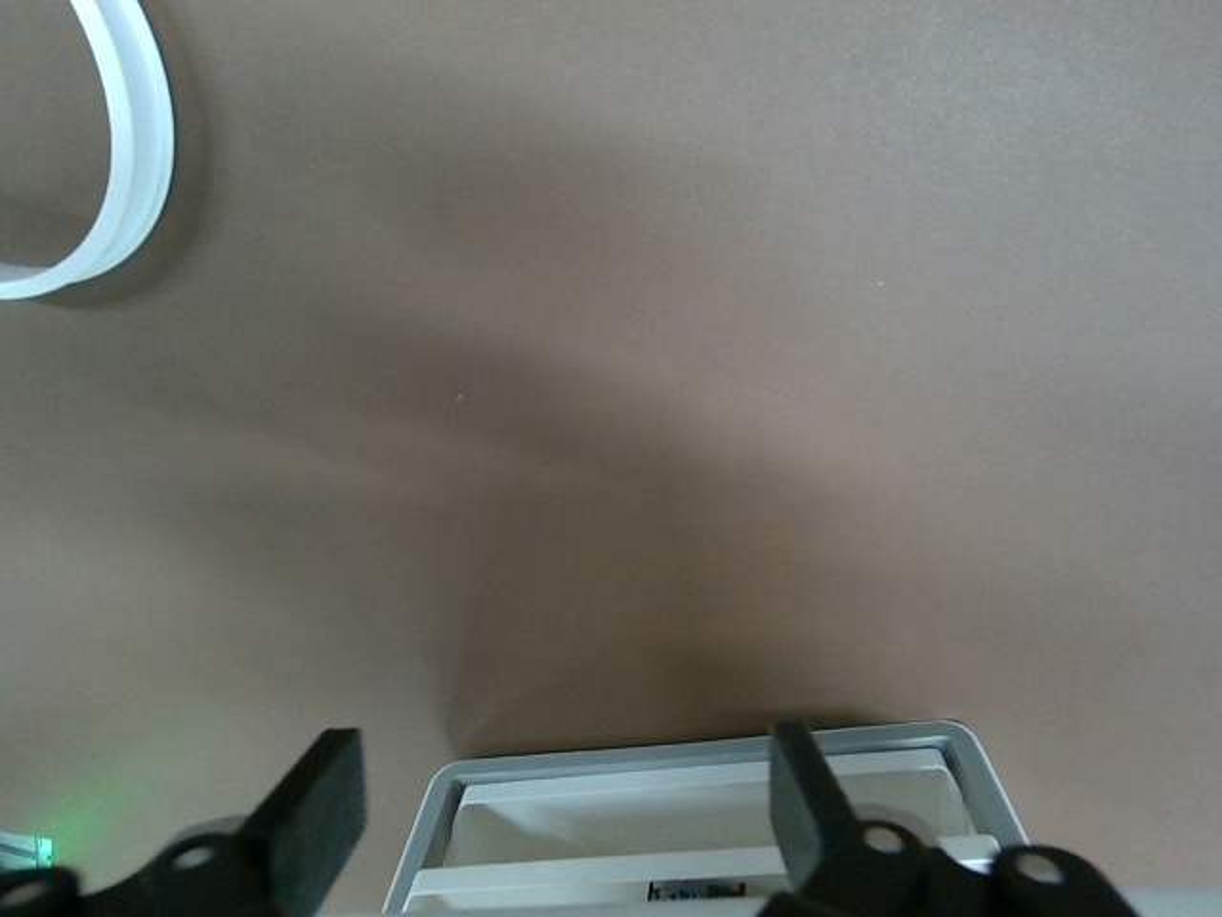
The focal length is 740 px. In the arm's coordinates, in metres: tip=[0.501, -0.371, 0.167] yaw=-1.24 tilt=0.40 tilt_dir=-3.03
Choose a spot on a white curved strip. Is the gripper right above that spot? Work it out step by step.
White curved strip: pixel (125, 52)
Where the gripper would land: (627, 427)
Offset right in the image ≈ -0.174 m
Offset up in the image ≈ 0.144 m
Image right, in the arm's axes = (cos(yaw), sin(yaw)) = (cos(-1.24), sin(-1.24)) = (0.325, -0.946)
Image up, in the arm's axes = (-sin(yaw), cos(yaw)) = (0.946, 0.325)
Move = offset right × image right + offset up × image up = -0.174 × (0.325, -0.946) + 0.144 × (0.946, 0.325) = (0.080, 0.211) m
New position = tip + move = (0.501, -0.371) + (0.080, 0.211) = (0.581, -0.160) m
Distance to move = √(0.080² + 0.211²) = 0.226 m
Lined up (within 0.02 m)? 0.226 ≥ 0.02, so no
